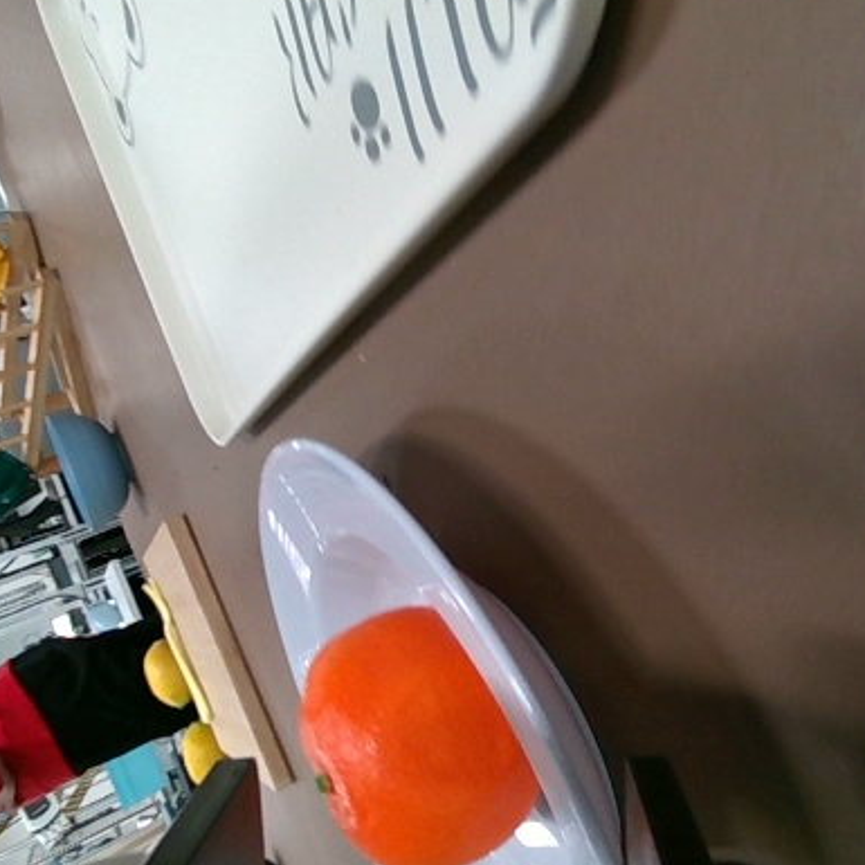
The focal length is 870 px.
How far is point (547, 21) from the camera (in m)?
0.148
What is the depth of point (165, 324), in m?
0.445
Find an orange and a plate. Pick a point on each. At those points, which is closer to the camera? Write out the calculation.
Orange: pixel (416, 740), depth ~ 22.4 cm
Plate: pixel (338, 549), depth ~ 28.3 cm
Comparison: 22.4 < 28.3
Answer: orange
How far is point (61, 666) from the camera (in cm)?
159.0
